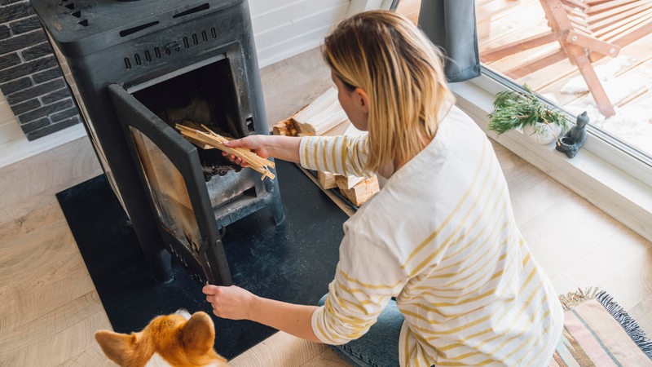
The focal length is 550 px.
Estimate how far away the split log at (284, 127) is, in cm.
213.5
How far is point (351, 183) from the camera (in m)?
1.927
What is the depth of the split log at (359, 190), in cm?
196.3
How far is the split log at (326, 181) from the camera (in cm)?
201.4
